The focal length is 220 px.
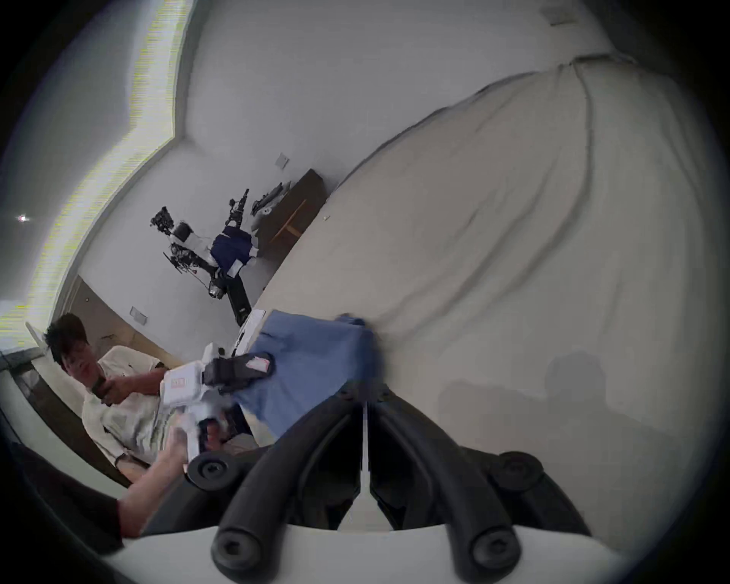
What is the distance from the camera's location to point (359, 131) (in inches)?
45.86

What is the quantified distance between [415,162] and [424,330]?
555 mm

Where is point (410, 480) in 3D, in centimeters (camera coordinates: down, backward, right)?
(6.7, -5.7, 1.6)

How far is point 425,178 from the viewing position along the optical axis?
43.8 cm

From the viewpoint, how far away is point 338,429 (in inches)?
2.76

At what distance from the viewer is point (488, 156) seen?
0.309 meters

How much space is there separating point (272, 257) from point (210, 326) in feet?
3.667

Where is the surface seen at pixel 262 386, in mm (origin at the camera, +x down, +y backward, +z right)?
(130, -260, -141)

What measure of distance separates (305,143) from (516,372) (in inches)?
71.54

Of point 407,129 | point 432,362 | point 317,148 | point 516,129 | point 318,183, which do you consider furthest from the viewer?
point 318,183

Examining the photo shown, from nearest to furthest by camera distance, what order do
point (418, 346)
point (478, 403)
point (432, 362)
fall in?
point (478, 403), point (432, 362), point (418, 346)

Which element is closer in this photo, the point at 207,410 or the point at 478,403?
the point at 478,403

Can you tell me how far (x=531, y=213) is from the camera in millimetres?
188

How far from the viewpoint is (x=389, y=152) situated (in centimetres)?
92.0

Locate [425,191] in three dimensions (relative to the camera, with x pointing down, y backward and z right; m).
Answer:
(-0.207, -0.402, 0.124)

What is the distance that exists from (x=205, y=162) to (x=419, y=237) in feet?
9.099

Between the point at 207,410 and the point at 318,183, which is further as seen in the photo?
the point at 318,183

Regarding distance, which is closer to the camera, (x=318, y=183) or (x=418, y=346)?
(x=418, y=346)

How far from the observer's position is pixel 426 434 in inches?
2.42

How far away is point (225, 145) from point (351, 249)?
7.338 ft

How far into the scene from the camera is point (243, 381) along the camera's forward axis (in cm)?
25.4

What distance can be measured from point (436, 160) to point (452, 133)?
182mm

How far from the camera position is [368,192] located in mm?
707
